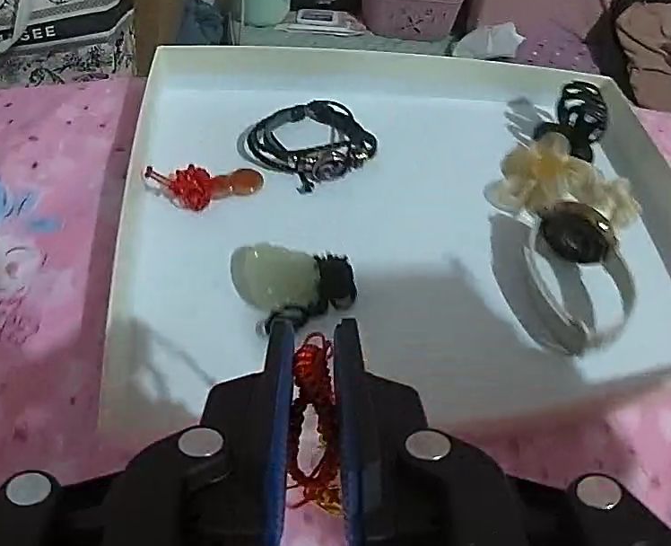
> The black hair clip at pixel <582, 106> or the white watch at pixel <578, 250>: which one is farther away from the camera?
the black hair clip
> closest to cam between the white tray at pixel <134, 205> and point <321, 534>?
point <321, 534>
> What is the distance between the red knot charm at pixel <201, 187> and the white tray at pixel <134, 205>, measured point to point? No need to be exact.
4 cm
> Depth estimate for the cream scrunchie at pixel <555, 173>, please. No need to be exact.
30 cm
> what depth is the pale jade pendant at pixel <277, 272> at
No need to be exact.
25 cm
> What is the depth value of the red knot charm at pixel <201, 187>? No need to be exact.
27 cm
